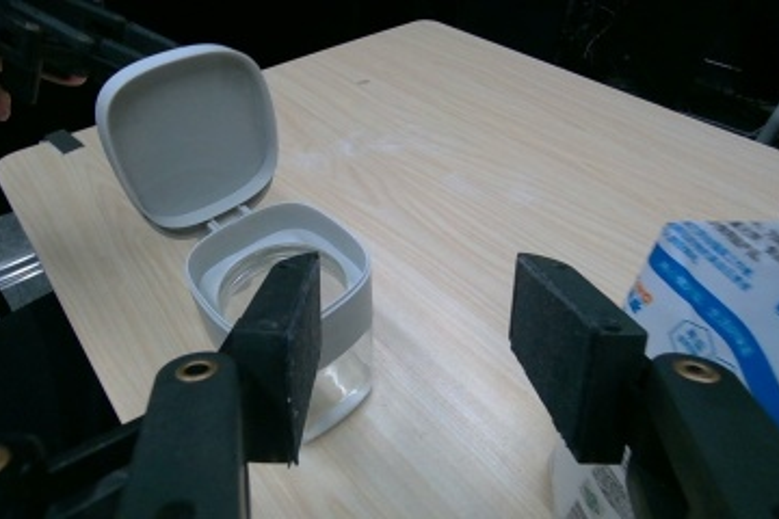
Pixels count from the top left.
Find the true width of the lid. In cm, please. Format: JSON -> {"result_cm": 7.5}
distance camera the lid
In cm, please. Format: JSON -> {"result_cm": 20.7}
